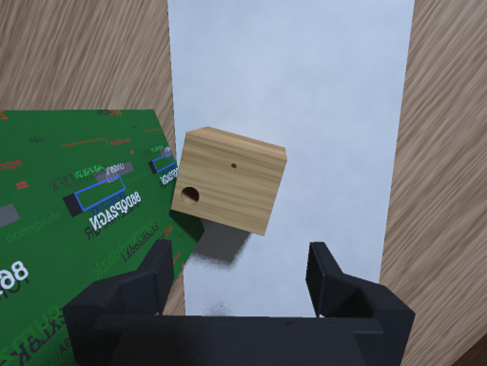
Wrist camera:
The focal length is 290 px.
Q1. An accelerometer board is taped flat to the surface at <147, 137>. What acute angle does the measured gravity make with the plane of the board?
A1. 0 deg

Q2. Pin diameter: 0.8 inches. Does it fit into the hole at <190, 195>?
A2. nope

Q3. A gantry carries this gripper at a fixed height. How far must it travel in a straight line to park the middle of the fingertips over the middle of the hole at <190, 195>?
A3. 1.9 inches

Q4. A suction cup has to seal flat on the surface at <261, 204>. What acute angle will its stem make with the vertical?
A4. 0 deg

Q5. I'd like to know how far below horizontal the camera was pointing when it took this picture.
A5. 74 deg

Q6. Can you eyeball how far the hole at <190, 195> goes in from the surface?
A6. 0.8 inches

